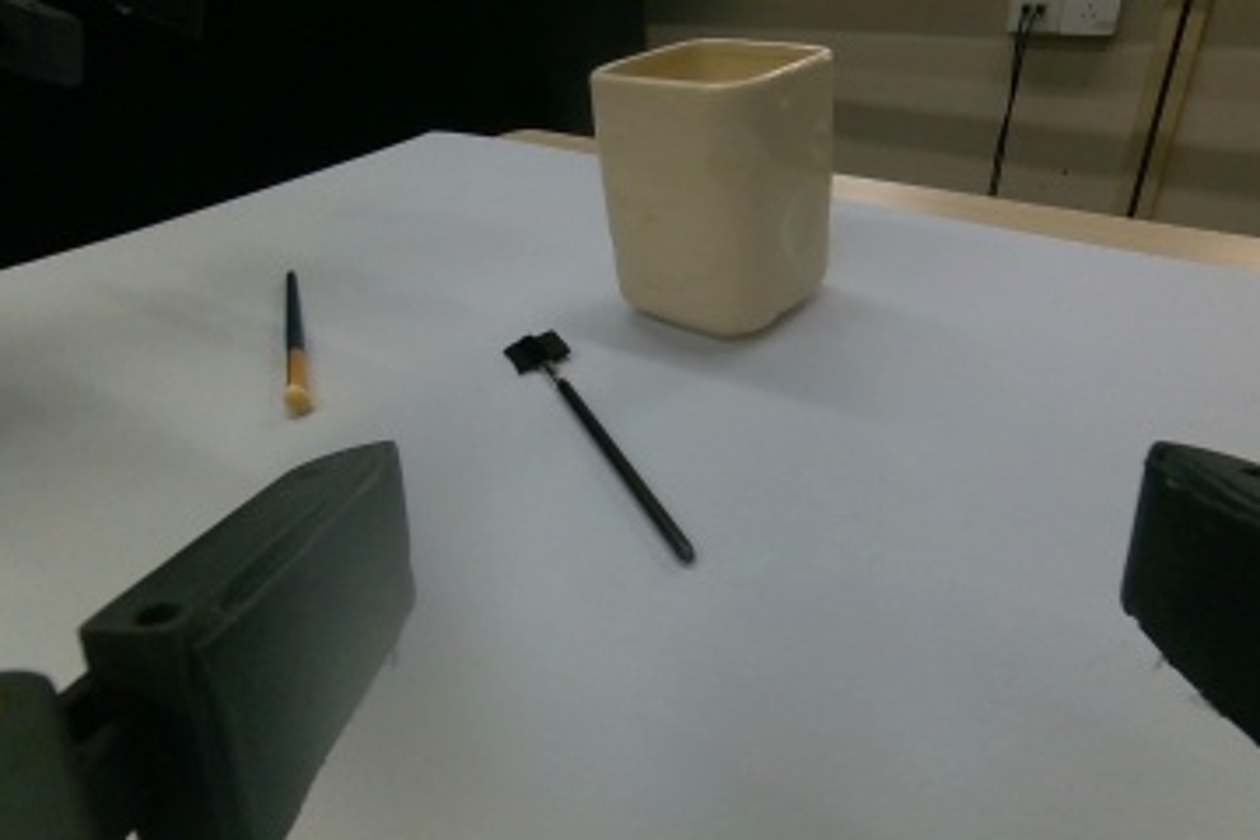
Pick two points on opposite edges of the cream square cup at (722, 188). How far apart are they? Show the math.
True size ≈ 9.9 cm
Opposite edges: (603, 188), (831, 188)
Size in pixels = 831 − 603 = 228 px
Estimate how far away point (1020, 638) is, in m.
0.202
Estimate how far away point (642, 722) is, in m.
0.191
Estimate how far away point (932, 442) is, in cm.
27.3
